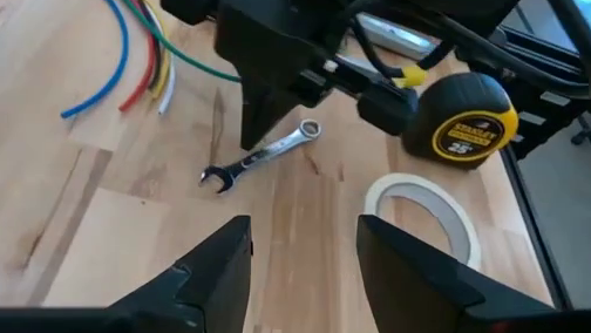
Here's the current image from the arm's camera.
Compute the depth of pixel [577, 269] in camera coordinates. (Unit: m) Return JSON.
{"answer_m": 1.618}

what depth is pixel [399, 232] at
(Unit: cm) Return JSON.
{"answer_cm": 9.4}

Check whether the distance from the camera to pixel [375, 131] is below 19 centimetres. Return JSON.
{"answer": false}

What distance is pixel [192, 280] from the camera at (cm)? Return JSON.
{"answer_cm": 6.6}

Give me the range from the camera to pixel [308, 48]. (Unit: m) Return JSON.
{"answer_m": 0.199}

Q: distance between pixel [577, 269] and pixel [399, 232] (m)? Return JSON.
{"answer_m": 1.942}

